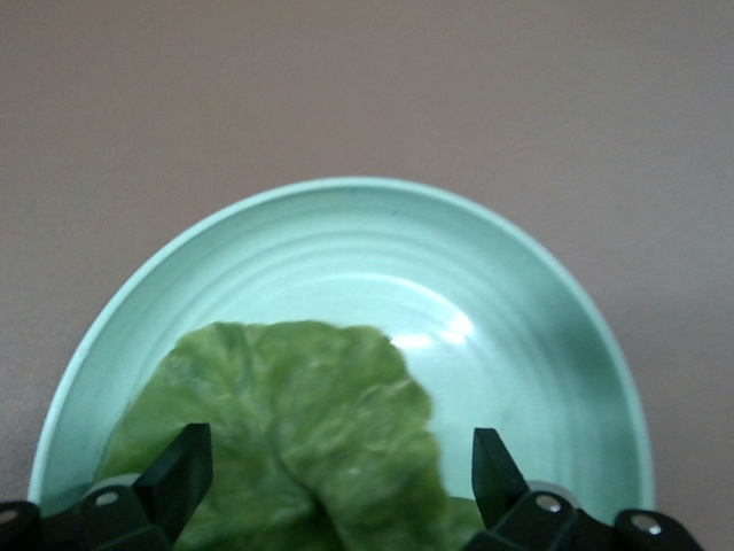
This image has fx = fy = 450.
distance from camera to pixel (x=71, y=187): 173 millimetres
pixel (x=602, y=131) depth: 232 millimetres
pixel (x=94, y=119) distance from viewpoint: 180 millimetres
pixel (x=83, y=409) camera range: 138 millimetres
